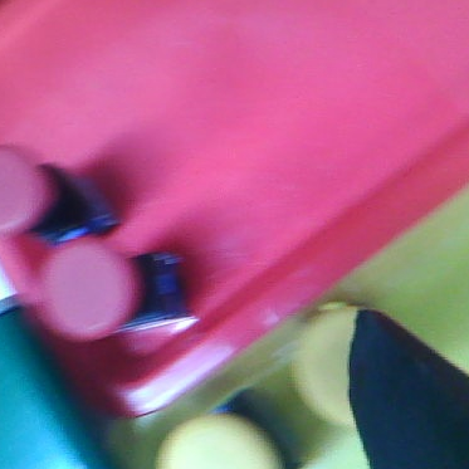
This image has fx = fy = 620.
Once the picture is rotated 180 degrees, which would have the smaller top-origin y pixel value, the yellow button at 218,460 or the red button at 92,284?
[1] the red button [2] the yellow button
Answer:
[2]
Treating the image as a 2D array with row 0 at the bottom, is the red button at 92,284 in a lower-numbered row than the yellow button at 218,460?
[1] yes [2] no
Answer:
[2]
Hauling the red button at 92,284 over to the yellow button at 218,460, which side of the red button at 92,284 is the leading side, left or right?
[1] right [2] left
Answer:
[1]
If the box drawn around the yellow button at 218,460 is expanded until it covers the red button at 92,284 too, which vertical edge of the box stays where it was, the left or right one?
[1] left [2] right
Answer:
[2]
